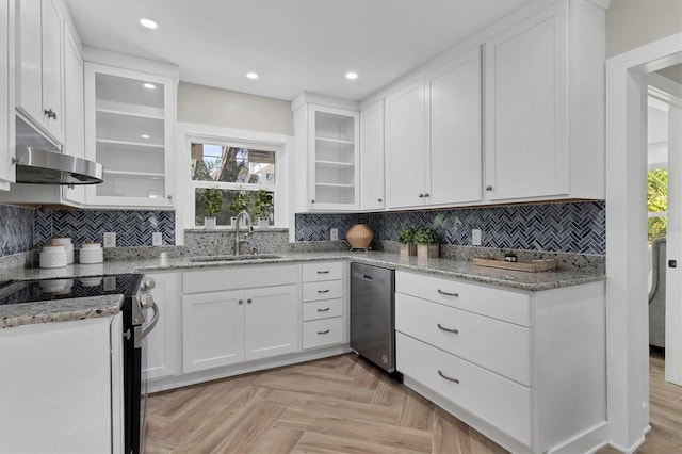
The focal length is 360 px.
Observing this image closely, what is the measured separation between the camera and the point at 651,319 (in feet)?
10.5

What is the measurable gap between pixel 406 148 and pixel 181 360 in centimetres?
236

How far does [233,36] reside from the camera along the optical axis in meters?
2.37

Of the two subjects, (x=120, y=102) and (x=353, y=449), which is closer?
(x=353, y=449)

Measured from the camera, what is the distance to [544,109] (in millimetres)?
1934

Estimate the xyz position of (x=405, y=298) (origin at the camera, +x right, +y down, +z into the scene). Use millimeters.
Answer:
(454, 507, 2514)

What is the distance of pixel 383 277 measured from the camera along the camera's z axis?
8.91 ft

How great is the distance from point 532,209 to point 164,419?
8.83 ft

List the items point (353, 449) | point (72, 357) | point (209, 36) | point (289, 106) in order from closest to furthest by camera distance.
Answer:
1. point (72, 357)
2. point (353, 449)
3. point (209, 36)
4. point (289, 106)

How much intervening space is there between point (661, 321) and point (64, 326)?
4.23m

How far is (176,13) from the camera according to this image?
83.3 inches

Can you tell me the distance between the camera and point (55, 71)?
1.89 m

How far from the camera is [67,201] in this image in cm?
213

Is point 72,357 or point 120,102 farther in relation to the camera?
point 120,102

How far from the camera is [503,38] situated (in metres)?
2.15

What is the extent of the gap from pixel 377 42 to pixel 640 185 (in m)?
1.80

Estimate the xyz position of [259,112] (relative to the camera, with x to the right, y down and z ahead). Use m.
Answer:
(-0.79, -1.11, 3.44)

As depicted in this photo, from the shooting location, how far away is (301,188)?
3451mm

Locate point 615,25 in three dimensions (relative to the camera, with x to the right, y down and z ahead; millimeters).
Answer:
(1473, -1084, 1916)

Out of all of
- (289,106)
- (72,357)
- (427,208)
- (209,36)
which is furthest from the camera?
(289,106)

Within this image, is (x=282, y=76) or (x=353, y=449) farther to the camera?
(x=282, y=76)

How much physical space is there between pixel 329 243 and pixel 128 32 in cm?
240

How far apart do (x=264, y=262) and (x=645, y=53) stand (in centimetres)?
262
